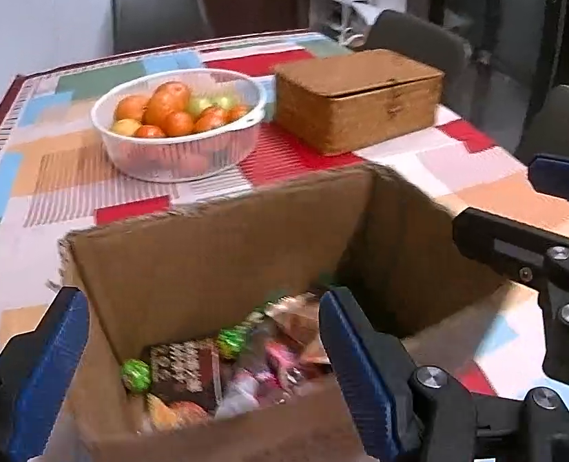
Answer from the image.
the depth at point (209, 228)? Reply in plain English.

That's 27.2 cm.

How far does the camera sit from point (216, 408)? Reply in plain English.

The camera is 27.8 cm from point (216, 408).

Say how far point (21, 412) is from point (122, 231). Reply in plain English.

Roughly 19.4 cm.

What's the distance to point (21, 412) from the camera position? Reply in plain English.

Roughly 6.4 cm.

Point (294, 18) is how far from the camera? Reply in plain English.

That's 227.0 cm.

